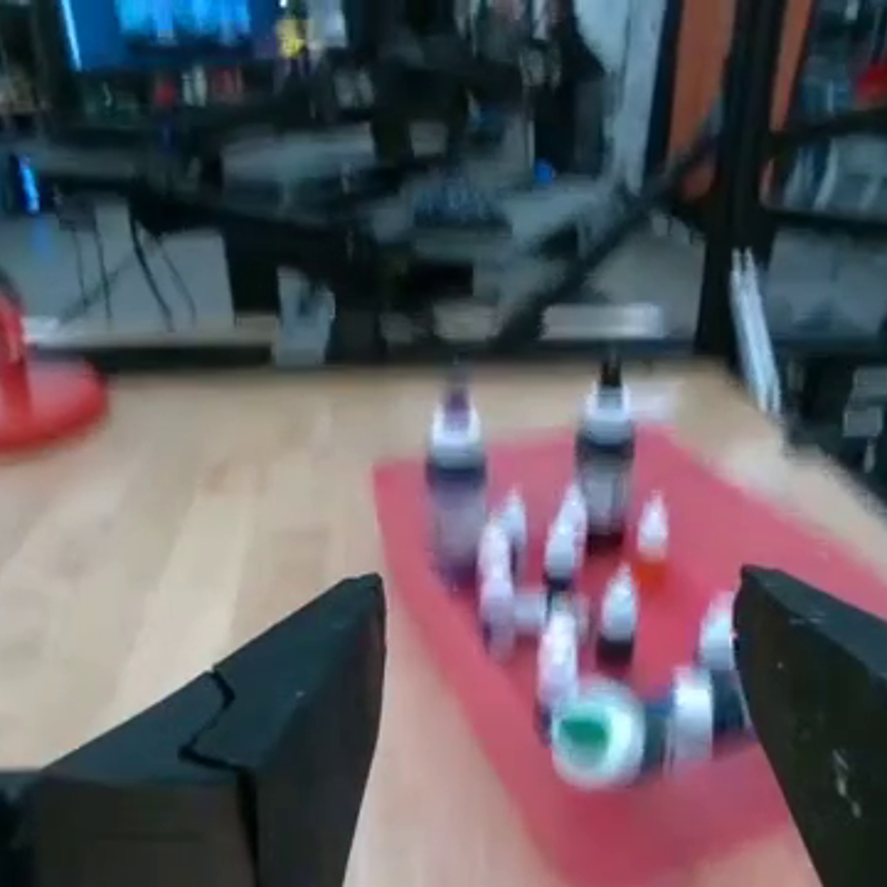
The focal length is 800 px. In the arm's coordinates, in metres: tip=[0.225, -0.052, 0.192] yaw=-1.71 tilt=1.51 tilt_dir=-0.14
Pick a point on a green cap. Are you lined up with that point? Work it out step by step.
Green cap: pixel (597, 735)
Going straight down, the gripper lands: below the picture
Error right in the picture ≈ 0.034 m
Error up in the picture ≈ 0.114 m
Picture right, in the arm's axes = (cos(yaw), sin(yaw)) = (cos(-1.71), sin(-1.71)) = (-0.139, -0.990)
Picture up, in the arm's axes = (-sin(yaw), cos(yaw)) = (0.990, -0.139)
Move = error right * picture right + error up * picture up = 0.034 * (-0.139, -0.990) + 0.114 * (0.990, -0.139) = (0.108, -0.050) m
Goal = tip + move = (0.225, -0.052) + (0.108, -0.050) = (0.333, -0.102) m
Length of the move = sqrt(0.108^2 + (-0.050)^2) = 0.119 m
Lined up (within 0.02 m)? 0.119 >= 0.02, so no
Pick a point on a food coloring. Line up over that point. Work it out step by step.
Food coloring: pixel (565, 572)
Going straight down, the gripper lands: below the picture
Error right in the picture ≈ 0.043 m
Error up in the picture ≈ 0.283 m
Picture right, in the arm's axes = (cos(yaw), sin(yaw)) = (cos(-1.71), sin(-1.71)) = (-0.139, -0.990)
Picture up, in the arm's axes = (-sin(yaw), cos(yaw)) = (0.990, -0.139)
Move = error right * picture right + error up * picture up = 0.043 * (-0.139, -0.990) + 0.283 * (0.990, -0.139) = (0.274, -0.082) m
Goal = tip + move = (0.225, -0.052) + (0.274, -0.082) = (0.499, -0.134) m
Length of the move = sqrt(0.274^2 + (-0.082)^2) = 0.286 m
Lined up to begin with (within 0.02 m)? 0.286 >= 0.02, so no
